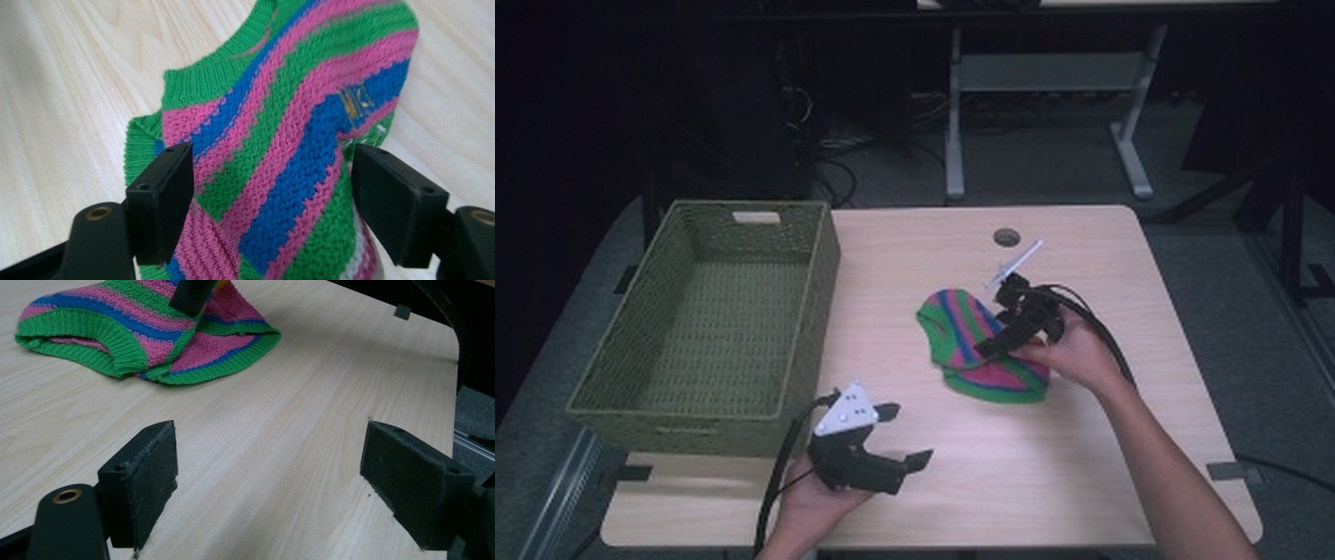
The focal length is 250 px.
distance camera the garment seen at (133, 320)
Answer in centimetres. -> It's about 21.4 cm away.
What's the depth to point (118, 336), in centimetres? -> Looks like 21.0 cm.
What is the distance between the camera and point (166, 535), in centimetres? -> 13.6 cm.
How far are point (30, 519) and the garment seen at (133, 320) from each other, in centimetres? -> Roughly 16.1 cm.
